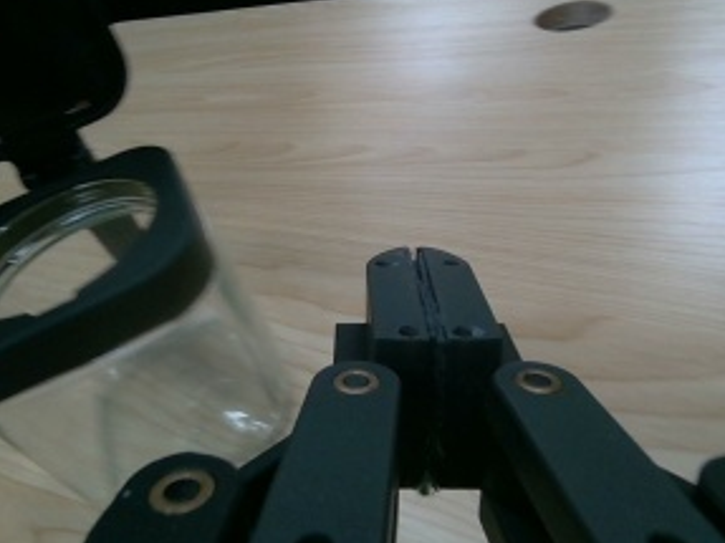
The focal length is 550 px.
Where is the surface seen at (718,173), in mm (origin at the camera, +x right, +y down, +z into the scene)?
(144, -40, 218)

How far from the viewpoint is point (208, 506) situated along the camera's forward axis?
54mm

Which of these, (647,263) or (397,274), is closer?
(397,274)

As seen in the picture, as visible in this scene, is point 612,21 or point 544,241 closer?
point 544,241

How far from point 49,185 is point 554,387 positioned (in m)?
0.154

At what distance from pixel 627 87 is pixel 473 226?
0.415 ft

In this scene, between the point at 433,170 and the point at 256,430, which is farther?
the point at 433,170

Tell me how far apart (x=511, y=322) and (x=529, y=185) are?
79 millimetres

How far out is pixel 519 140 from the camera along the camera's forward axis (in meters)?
0.269

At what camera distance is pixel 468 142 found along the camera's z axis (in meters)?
0.278

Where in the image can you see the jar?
(74,314)

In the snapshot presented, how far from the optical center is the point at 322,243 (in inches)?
9.77

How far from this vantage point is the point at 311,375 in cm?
19.6

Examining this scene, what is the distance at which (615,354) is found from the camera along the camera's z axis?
0.563 ft

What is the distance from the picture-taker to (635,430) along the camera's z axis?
15.3 centimetres

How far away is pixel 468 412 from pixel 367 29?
41.0 centimetres

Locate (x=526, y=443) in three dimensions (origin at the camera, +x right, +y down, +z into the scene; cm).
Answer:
(1.8, 1.9, 6.1)

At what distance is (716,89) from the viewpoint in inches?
10.19
